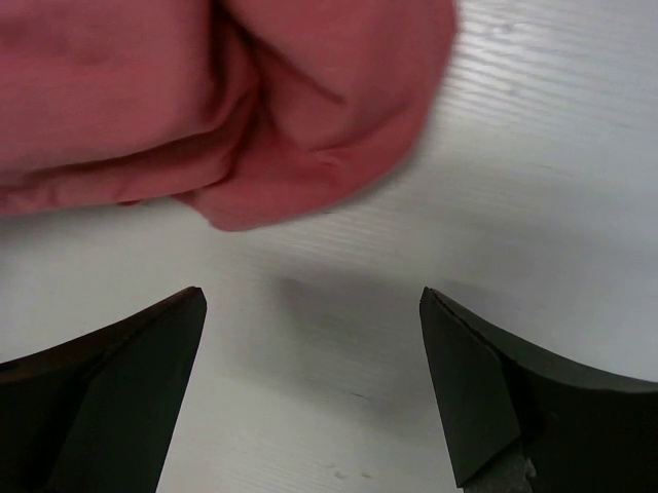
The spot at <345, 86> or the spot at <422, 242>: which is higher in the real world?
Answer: The spot at <345, 86>.
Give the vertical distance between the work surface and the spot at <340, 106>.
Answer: 25 mm.
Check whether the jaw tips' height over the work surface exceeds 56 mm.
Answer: No.
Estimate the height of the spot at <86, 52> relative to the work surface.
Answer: 41 mm.
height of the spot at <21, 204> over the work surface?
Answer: 41 mm.
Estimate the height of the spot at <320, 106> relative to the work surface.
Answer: 21 mm.
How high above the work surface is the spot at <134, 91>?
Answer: 44 mm.
